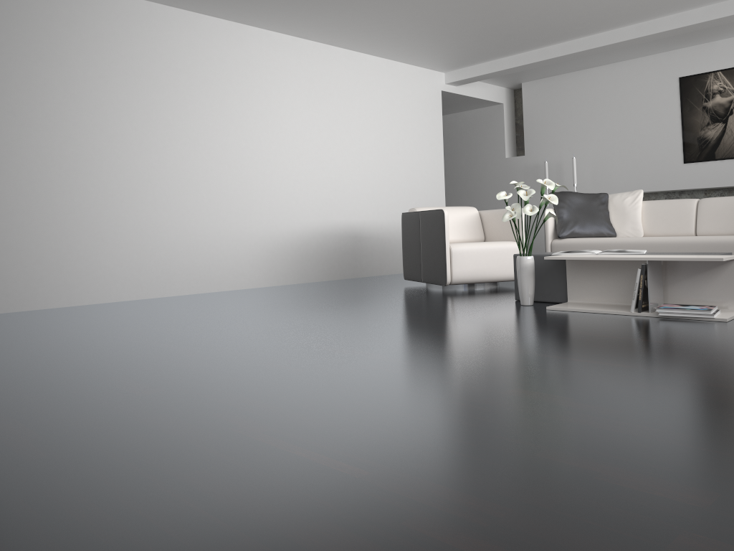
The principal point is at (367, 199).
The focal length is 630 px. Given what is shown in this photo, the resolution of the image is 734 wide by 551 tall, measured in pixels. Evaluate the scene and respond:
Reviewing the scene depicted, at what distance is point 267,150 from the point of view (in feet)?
20.1

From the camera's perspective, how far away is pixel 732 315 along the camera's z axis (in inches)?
127

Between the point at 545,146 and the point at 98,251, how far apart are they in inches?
232

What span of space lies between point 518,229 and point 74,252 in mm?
3296

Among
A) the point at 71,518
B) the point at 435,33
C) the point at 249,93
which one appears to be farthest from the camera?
the point at 435,33

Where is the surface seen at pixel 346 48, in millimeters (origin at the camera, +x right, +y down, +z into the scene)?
(-223, -1651, 6896)

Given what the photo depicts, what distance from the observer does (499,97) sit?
896 centimetres

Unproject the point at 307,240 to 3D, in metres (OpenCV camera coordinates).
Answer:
(-0.60, 0.41, 6.39)

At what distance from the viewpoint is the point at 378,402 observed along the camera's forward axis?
6.06ft

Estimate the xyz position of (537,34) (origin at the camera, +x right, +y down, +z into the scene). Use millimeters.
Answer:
(1783, -1726, 6612)

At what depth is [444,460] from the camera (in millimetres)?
1367

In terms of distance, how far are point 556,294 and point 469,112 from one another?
5708 mm

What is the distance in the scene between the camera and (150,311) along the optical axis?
14.0 ft

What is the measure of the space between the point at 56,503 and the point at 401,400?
0.95 m

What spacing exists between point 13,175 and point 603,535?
4.64 meters

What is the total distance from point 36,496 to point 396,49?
627 cm

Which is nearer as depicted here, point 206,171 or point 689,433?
point 689,433

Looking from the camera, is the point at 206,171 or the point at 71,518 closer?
the point at 71,518

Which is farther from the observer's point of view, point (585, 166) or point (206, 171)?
point (585, 166)

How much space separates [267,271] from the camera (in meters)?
6.03

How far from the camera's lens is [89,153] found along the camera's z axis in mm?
4932

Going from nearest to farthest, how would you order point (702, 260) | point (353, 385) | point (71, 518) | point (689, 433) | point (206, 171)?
point (71, 518) < point (689, 433) < point (353, 385) < point (702, 260) < point (206, 171)

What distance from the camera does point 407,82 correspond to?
7.59m
